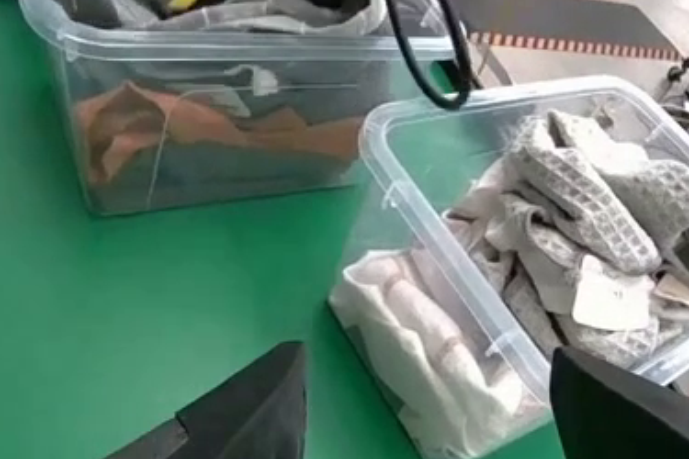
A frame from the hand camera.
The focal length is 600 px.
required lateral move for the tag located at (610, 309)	right
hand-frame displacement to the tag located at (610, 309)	8.2 cm right, 4.4 cm down, 11.8 cm forward
